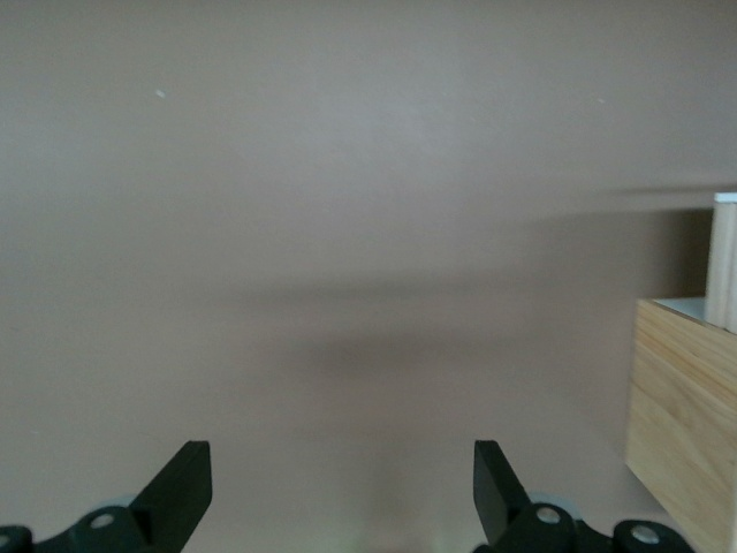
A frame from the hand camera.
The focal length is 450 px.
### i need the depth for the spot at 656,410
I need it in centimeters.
59

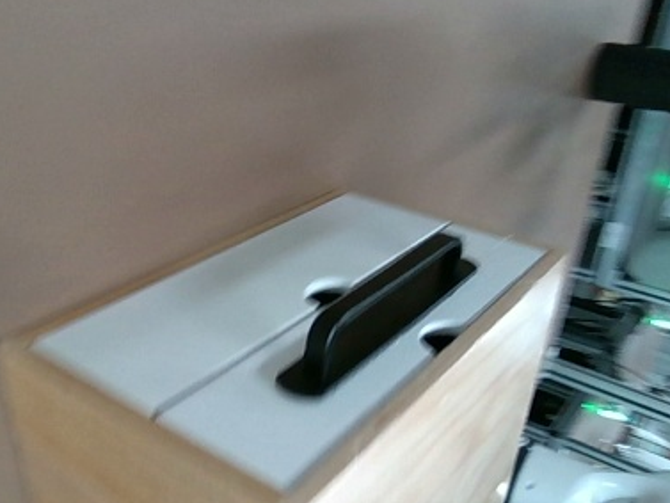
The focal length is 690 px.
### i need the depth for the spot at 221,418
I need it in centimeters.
33

